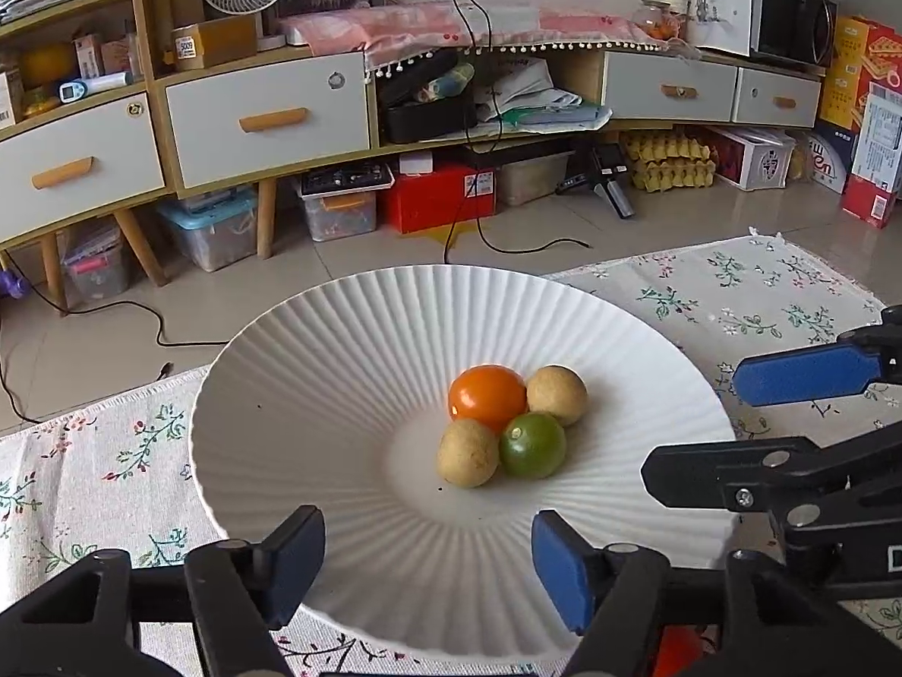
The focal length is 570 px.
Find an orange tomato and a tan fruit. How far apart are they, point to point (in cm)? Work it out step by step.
Orange tomato: at (489, 393), depth ~ 22.9 cm
Tan fruit: at (556, 393), depth ~ 22.5 cm
Offset across the image ~ 2.7 cm
Depth offset = 22.9 - 22.5 = 0.4 cm
Total distance = sqrt(offset across the image**2 + depth offset**2) = sqrt(2.7**2 + 0.4**2) = 2.7 cm
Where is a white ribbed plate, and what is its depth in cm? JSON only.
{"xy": [320, 406], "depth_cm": 23.3}
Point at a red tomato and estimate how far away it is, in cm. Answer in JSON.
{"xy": [679, 643], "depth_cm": 14.6}
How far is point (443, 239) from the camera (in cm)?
111.3
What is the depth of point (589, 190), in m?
1.293
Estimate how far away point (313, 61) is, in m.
0.849
